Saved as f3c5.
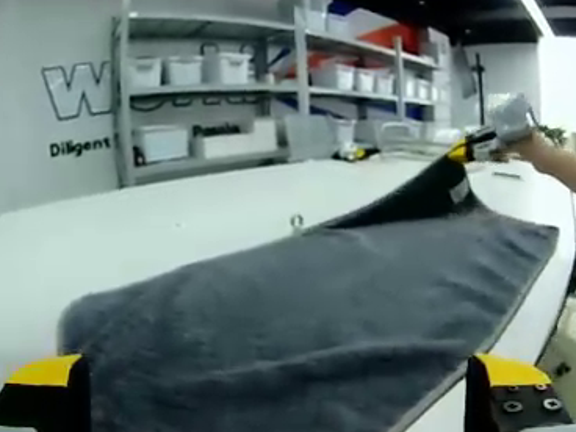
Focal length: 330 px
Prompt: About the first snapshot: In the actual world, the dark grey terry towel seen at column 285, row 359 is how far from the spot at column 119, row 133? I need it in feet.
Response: Around 8.7 ft.

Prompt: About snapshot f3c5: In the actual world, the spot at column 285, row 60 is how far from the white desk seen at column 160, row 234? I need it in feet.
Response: Around 10.5 ft.

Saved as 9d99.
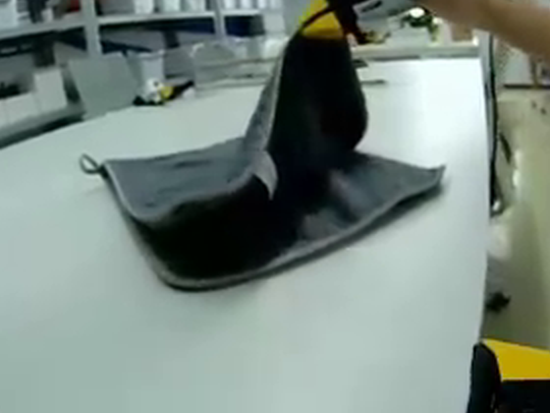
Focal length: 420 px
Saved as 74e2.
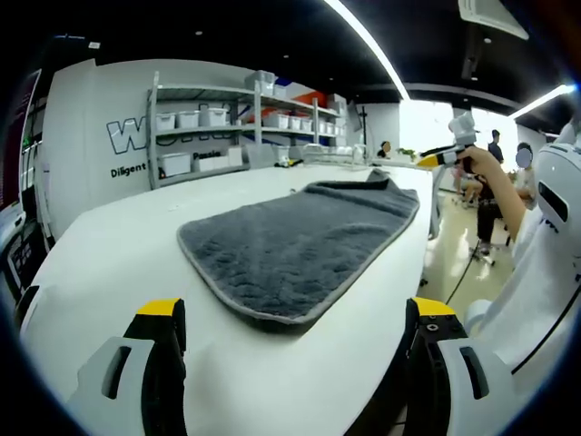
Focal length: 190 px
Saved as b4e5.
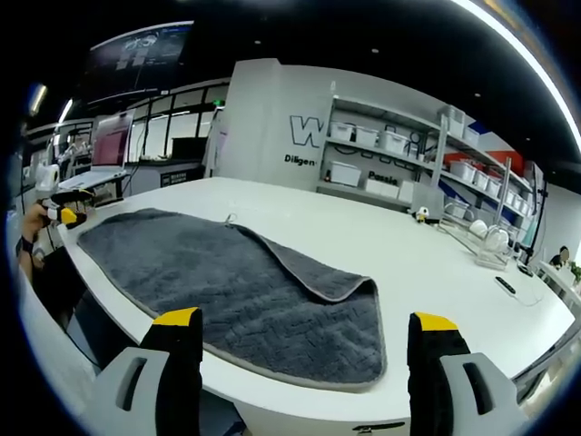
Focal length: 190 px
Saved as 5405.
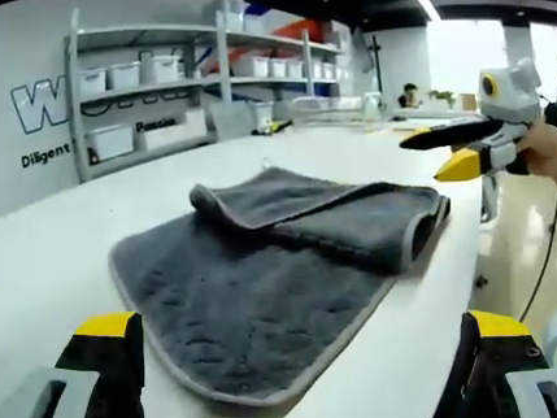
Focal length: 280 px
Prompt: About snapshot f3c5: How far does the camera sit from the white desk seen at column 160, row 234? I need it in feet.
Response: Around 1.8 ft.

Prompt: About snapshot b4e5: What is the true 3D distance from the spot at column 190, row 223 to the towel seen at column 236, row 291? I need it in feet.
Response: Around 1.0 ft.

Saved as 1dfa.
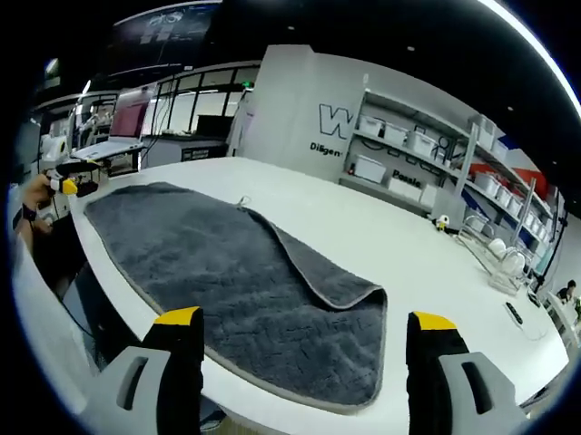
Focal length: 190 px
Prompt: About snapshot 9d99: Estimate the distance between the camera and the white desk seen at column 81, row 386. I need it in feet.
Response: Around 0.7 ft.

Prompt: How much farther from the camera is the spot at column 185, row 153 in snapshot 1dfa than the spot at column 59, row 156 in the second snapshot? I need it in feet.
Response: 4.0 ft.

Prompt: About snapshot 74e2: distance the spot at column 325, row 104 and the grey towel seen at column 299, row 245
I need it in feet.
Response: Around 18.0 ft.

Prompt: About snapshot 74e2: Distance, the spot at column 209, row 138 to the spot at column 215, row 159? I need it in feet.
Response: Around 1.9 ft.

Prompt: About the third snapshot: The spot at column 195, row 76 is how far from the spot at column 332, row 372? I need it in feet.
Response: Around 11.2 ft.

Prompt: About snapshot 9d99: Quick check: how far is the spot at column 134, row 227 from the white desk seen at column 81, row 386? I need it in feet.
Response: Around 0.7 ft.

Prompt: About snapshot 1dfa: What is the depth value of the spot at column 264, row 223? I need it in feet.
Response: Around 1.4 ft.

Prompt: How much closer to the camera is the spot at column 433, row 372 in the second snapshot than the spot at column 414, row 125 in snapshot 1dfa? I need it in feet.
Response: 6.5 ft.

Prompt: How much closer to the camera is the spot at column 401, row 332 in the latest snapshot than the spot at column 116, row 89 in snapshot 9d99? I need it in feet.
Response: 6.9 ft.

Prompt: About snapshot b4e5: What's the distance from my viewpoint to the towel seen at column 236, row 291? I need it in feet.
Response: Around 0.9 ft.

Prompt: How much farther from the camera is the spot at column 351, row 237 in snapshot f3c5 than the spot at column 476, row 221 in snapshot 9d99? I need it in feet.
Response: 0.5 ft.

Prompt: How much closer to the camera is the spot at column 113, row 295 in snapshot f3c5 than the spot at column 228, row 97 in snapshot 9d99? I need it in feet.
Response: 2.9 ft.

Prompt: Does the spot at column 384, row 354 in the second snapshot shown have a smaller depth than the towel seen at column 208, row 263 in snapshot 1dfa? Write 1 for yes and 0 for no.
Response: 1

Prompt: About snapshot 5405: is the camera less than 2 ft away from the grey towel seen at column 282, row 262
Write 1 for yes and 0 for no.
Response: 1

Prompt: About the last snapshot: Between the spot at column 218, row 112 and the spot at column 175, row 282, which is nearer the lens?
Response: The spot at column 175, row 282.

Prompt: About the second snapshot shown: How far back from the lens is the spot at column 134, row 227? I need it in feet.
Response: Around 1.3 ft.

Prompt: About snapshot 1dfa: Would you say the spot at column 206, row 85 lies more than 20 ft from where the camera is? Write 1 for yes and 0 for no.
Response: 0

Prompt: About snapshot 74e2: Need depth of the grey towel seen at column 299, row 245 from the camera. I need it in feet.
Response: Around 0.8 ft.

